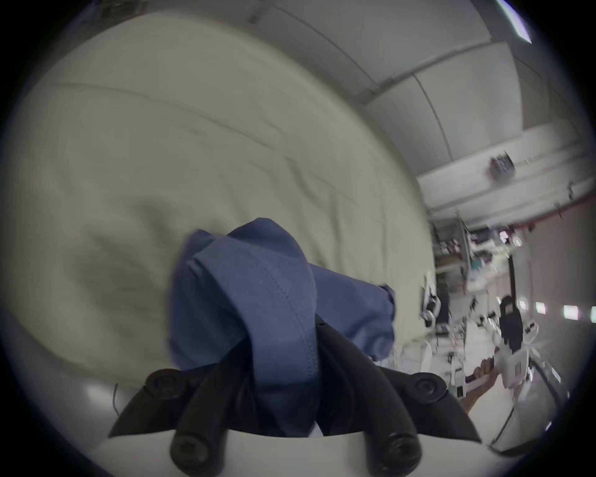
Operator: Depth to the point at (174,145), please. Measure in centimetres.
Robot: 16.7 centimetres
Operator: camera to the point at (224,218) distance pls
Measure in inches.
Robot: 7.8 inches
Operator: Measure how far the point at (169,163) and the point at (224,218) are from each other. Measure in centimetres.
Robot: 10.0 centimetres
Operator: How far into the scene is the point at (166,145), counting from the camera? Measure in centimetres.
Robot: 16.0 centimetres
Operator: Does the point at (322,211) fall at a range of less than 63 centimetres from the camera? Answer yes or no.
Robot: Yes
